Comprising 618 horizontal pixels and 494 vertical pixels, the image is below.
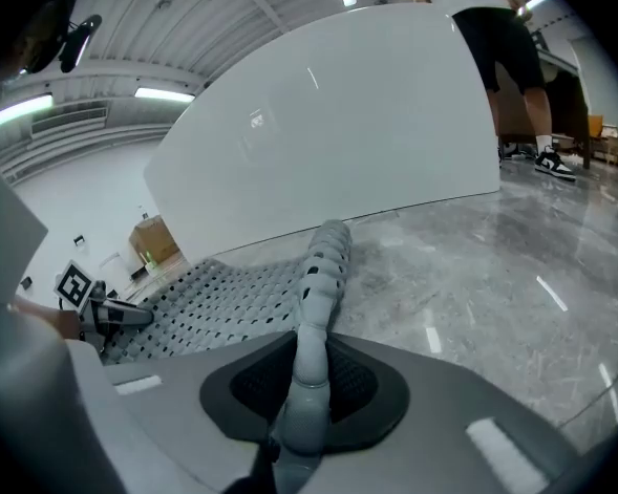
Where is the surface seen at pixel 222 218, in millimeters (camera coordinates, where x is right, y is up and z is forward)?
(-314, 105, 538)

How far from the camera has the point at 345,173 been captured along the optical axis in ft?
1.214

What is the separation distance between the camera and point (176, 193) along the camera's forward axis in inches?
21.48

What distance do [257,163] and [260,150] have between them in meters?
0.036

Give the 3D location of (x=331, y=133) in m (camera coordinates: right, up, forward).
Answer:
(0.052, 0.269, 0.332)

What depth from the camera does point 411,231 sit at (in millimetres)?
267

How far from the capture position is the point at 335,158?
1.179 ft

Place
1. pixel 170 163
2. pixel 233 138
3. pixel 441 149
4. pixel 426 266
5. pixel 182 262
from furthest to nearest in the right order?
pixel 182 262 → pixel 170 163 → pixel 233 138 → pixel 441 149 → pixel 426 266

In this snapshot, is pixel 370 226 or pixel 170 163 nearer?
pixel 370 226

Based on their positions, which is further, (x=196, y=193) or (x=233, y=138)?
(x=196, y=193)

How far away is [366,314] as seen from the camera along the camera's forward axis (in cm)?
16.4

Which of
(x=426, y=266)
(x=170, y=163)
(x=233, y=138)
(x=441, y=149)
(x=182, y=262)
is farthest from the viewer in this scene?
(x=182, y=262)

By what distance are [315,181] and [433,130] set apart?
0.317 metres

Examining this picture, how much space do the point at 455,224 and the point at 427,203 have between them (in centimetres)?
13.9

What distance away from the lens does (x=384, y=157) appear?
328 millimetres

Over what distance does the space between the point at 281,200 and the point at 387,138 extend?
31.7 cm

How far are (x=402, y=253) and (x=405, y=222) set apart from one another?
0.368 feet

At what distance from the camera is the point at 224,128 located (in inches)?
14.80

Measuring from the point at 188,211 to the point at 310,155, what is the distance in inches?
21.92

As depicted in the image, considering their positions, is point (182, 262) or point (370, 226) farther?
point (182, 262)

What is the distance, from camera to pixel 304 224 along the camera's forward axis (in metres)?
0.466

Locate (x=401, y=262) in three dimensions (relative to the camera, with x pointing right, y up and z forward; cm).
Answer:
(13.3, -2.2, 21.0)

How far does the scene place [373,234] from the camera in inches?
12.14
